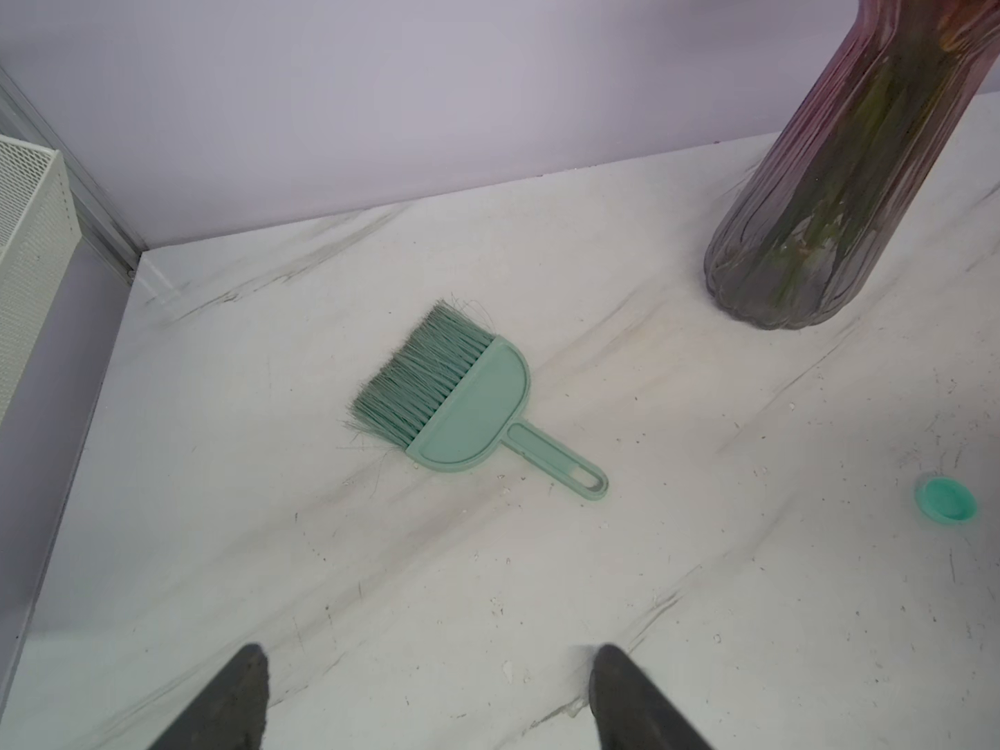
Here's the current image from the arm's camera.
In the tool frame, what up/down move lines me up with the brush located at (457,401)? down by 7.2cm
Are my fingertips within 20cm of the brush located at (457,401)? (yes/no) no
